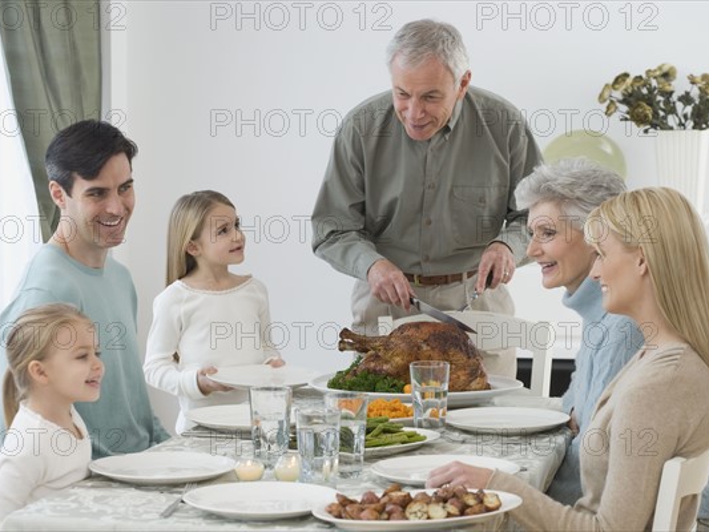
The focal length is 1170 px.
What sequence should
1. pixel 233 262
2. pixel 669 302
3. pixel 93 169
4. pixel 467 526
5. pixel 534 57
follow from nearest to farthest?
pixel 467 526 < pixel 669 302 < pixel 93 169 < pixel 233 262 < pixel 534 57

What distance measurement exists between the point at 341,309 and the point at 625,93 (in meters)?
1.44

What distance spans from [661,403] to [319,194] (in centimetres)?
178

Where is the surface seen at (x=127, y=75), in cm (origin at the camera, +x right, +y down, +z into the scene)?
(-96, -81, 493)

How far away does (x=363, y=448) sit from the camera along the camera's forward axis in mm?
1964

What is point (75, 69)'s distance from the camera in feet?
14.3

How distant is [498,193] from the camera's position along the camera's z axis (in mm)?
3365

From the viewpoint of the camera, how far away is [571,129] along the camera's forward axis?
471 cm

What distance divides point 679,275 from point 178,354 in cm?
161

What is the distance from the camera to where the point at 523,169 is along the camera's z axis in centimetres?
342

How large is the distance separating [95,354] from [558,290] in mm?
2715

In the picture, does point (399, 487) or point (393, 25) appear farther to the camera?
point (393, 25)

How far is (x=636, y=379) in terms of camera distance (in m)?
1.83

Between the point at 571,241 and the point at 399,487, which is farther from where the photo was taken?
the point at 571,241

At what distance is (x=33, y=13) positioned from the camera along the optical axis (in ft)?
13.2

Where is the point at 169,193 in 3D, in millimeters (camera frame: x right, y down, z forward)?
(-784, -308, 4952)

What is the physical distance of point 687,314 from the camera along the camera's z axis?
1.89 meters

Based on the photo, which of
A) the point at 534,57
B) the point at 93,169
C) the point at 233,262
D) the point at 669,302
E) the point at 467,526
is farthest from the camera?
the point at 534,57

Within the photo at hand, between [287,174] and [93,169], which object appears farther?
[287,174]

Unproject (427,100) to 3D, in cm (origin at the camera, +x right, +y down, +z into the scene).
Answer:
(20, -44, 313)

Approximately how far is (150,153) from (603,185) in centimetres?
278

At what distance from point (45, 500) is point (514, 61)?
11.3ft

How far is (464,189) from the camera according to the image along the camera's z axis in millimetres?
3352
